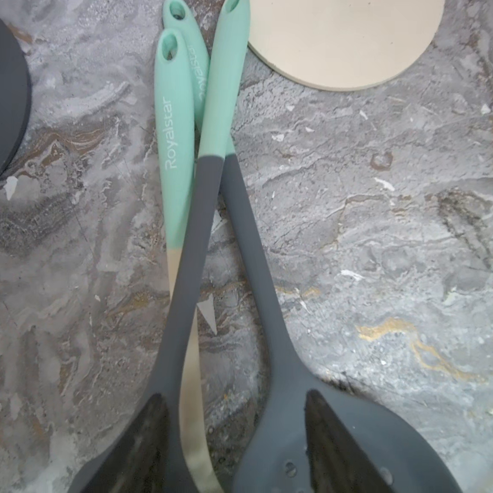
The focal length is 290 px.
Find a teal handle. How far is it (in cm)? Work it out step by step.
Position in the image: (171, 78)
Edge pixels: (157, 139), (194, 137)
Size in pixels = sqrt((194 - 157)^2 + (139 - 137)^2) = 37 px
Actual size ≈ 1.9 cm
Distance from the camera = focal length * actual size / size in pixels = 290 * 1.9 / 37 = 14.9 cm
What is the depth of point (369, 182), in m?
0.170
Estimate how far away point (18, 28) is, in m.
0.176
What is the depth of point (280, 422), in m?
0.148
